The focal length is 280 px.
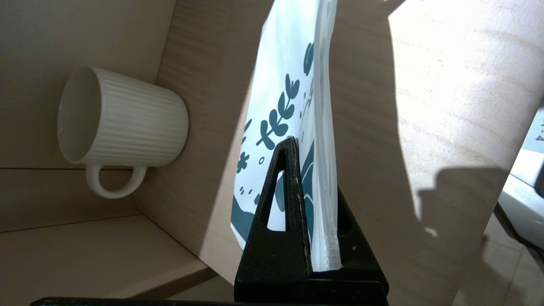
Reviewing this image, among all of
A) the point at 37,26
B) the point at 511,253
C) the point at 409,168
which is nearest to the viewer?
the point at 409,168

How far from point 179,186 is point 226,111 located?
0.349 ft

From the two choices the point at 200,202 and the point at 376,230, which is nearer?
the point at 376,230

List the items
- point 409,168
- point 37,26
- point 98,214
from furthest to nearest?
point 98,214 → point 37,26 → point 409,168

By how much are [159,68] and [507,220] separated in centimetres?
69.6

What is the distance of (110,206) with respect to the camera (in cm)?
34.0

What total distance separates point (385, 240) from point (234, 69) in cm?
20.1

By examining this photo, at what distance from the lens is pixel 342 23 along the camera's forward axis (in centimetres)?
21.5

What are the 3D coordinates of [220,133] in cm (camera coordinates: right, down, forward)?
(-5.1, -2.2, 28.7)

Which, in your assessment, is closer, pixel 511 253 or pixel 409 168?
pixel 409 168

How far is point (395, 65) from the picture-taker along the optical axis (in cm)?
19.3

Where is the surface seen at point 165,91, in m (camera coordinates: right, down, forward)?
(-0.115, -0.070, 0.307)

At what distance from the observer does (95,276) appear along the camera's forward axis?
227 mm

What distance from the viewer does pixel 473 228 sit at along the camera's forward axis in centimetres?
16.9

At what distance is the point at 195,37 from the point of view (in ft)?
1.015

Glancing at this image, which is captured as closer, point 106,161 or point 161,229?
point 106,161

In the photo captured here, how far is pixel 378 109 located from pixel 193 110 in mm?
198

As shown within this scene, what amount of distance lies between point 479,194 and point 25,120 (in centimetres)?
37.5

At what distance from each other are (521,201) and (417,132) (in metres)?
0.543

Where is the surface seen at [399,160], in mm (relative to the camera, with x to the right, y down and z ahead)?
(87, 3, 188)

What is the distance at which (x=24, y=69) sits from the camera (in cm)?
25.1

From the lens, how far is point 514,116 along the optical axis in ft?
0.531

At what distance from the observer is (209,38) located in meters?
0.297
